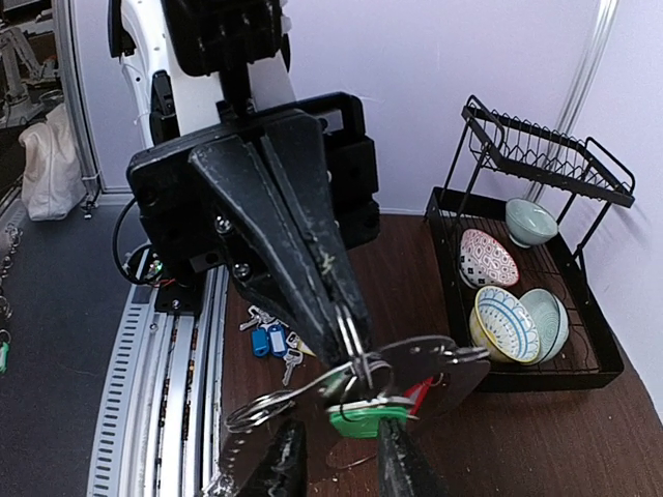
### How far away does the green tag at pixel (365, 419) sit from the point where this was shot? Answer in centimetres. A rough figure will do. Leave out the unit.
9

